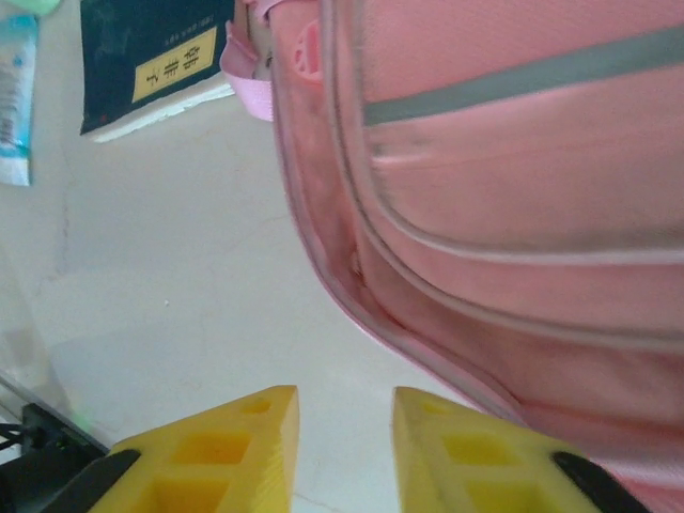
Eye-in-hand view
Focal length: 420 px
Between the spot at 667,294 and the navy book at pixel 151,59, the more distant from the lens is the navy book at pixel 151,59.
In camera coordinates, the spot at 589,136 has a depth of 13.2 cm.
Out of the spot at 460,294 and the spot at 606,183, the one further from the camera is the spot at 460,294.
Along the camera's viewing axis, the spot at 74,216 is 41.1 cm out.
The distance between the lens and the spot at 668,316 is 12.4 cm.
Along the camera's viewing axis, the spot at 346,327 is 26.1 cm out.
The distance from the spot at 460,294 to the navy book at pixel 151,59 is 29.6 cm.
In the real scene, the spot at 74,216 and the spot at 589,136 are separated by 44.1 cm, point to point.
